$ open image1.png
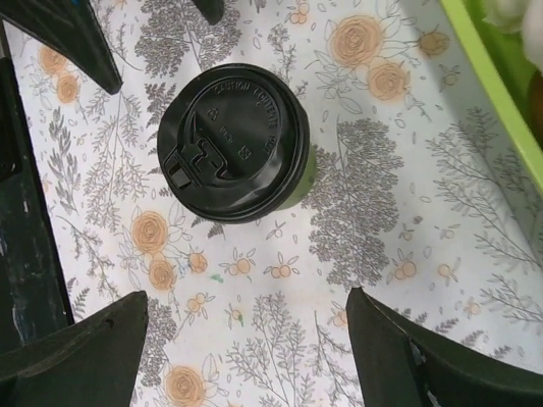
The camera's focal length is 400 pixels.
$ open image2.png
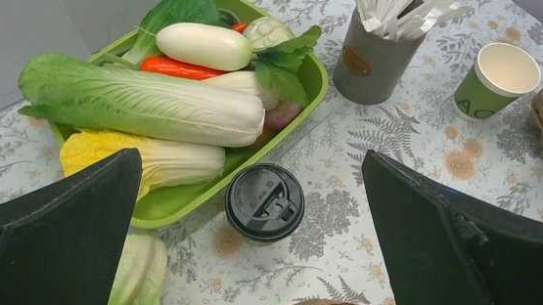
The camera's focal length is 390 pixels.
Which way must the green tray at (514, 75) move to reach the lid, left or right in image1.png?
left
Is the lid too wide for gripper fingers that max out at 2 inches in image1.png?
Yep
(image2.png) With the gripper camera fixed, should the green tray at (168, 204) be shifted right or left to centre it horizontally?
right
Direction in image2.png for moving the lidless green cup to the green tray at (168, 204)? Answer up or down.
down
